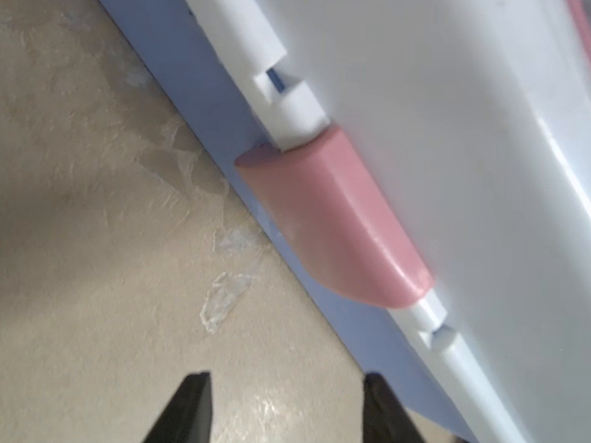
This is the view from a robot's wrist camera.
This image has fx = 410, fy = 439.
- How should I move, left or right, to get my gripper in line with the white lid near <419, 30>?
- From what I can see, right.
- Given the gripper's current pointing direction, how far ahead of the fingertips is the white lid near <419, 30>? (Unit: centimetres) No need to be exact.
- Still 1 centimetre.
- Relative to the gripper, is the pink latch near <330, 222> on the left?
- No.
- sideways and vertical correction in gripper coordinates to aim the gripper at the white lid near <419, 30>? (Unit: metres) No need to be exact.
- Move 0.02 metres to the right and 0.08 metres up.
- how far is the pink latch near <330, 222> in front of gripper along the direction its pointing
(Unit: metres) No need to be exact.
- That'd be 0.02 metres.
